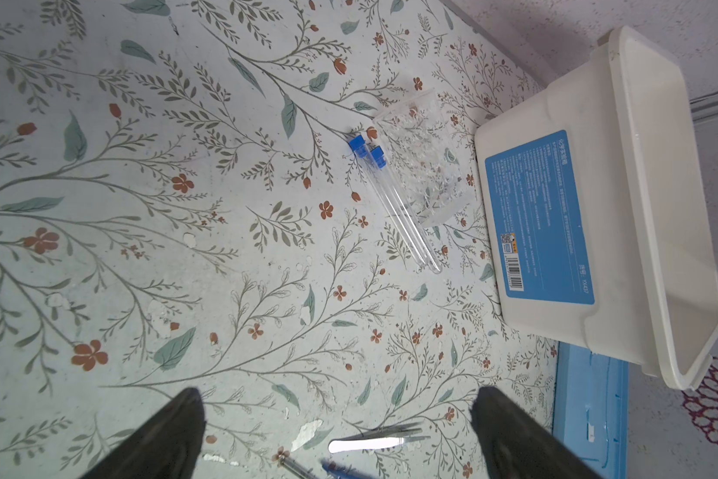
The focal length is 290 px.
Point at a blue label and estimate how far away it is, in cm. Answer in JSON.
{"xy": [536, 214], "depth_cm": 35.3}
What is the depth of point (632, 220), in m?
0.273
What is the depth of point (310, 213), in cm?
28.4
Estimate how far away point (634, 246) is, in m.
0.275
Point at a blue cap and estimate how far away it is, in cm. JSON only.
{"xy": [378, 152], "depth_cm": 31.9}
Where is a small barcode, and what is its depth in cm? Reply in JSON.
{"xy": [513, 263], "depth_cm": 38.7}
